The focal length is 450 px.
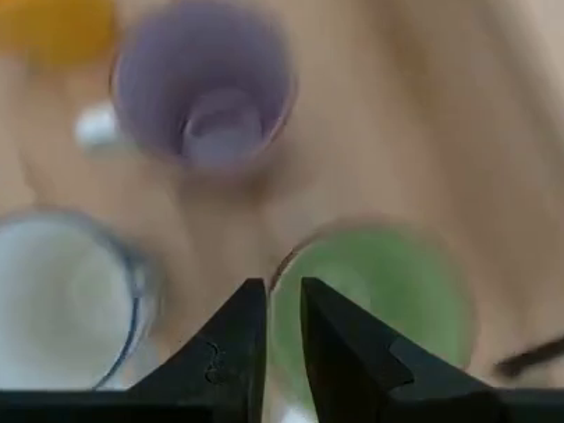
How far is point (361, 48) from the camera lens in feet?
0.995

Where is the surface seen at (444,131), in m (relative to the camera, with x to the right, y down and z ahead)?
(0.103, -0.051, 0.301)

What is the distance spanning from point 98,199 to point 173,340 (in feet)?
0.342

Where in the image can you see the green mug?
[380, 310]

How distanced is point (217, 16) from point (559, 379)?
0.292 m

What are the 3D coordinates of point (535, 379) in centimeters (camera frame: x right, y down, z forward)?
(15.6, 10.4, 29.1)

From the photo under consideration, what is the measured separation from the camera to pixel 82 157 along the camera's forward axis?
29.3 cm

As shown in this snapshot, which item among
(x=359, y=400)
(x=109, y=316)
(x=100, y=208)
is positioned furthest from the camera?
(x=100, y=208)

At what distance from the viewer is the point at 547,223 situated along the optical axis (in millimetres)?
299

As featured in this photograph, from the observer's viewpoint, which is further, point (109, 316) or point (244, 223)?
point (244, 223)

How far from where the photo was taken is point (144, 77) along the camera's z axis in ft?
0.725

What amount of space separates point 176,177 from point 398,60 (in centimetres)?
16.4

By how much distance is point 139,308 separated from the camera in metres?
0.189

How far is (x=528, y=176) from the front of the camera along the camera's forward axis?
30.1cm

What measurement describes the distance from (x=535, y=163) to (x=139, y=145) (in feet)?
0.811

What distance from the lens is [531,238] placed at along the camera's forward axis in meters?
0.298

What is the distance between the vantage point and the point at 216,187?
11.58 inches

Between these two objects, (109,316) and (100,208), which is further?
(100,208)
